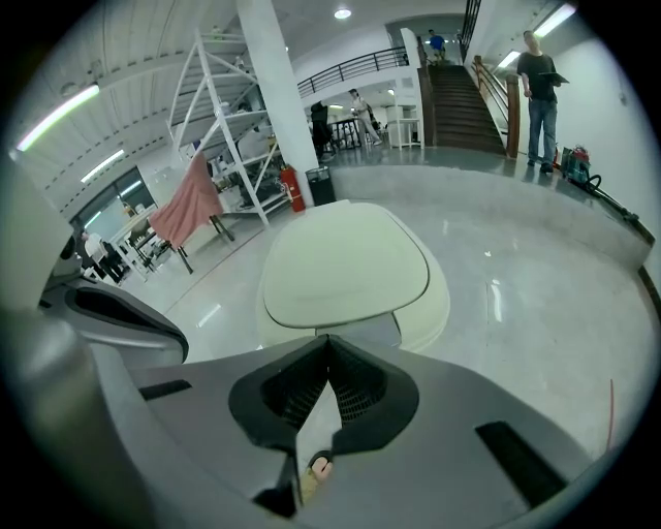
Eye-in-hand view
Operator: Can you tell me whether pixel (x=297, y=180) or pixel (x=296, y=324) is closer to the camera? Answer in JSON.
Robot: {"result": "pixel (x=296, y=324)"}
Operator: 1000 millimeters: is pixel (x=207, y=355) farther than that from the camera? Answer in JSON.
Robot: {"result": false}
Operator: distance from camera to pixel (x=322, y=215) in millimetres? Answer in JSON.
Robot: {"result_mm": 278}
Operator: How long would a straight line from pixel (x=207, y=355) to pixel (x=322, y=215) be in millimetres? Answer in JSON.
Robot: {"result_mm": 762}
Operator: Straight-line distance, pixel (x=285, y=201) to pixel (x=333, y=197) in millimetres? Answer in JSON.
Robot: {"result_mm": 550}
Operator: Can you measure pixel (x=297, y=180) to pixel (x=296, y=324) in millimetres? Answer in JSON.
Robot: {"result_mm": 1506}
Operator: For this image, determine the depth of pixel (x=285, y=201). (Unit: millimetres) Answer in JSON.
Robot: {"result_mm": 1599}
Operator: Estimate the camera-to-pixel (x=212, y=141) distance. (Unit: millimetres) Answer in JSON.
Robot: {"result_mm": 1152}
